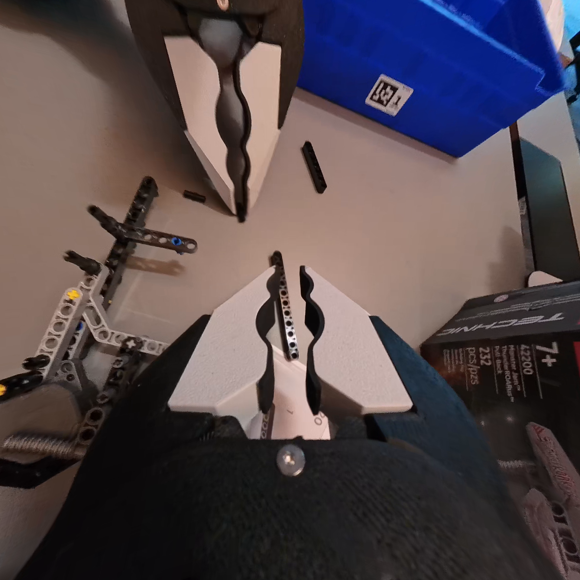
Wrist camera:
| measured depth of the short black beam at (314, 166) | 237 millimeters |
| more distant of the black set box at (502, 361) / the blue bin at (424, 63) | The blue bin |
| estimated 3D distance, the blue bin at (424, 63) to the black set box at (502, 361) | 273 millimeters |
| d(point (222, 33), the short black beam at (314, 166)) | 116 millimeters |
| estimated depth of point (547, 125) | 441 millimeters |
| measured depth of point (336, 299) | 104 millimeters |
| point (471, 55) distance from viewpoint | 221 millimeters |
